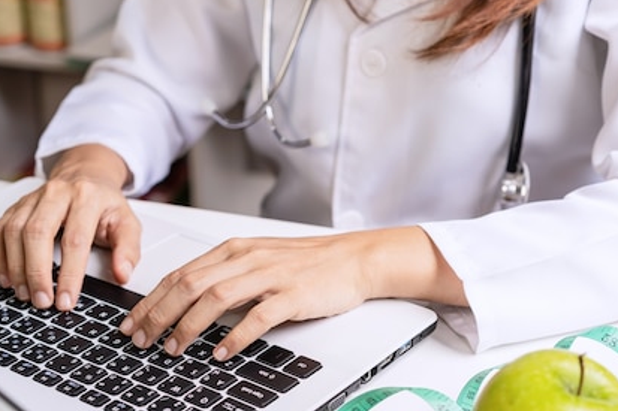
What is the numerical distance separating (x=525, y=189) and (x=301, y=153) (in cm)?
29

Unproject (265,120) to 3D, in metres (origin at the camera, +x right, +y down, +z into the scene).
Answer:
(-0.05, -0.10, 1.35)

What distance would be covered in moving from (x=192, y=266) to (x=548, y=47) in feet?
1.57

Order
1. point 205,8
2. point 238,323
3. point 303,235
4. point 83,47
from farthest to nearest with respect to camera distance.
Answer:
point 83,47, point 205,8, point 303,235, point 238,323

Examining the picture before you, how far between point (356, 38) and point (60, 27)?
113 centimetres

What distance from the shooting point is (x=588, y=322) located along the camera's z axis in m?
0.92

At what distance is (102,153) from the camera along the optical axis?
1222 mm

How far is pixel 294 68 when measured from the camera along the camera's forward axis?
1298 millimetres

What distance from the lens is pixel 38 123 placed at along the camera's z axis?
2.56 m

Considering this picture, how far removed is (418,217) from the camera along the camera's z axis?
4.28 feet

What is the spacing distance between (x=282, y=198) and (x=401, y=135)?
24 cm

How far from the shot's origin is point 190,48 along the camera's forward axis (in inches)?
54.6

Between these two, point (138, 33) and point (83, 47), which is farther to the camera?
point (83, 47)

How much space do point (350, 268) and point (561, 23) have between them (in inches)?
15.5

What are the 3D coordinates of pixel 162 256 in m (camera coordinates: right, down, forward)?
(-0.13, 0.05, 1.01)

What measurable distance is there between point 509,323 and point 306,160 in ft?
1.62

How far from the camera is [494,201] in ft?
4.13

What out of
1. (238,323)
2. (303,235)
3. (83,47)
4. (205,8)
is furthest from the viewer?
(83,47)

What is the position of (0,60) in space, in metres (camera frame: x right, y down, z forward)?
(-0.62, -0.29, 2.24)

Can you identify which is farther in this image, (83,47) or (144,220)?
(83,47)

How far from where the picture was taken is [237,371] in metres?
0.82

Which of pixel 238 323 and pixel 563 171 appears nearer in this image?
pixel 238 323

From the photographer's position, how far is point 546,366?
67cm
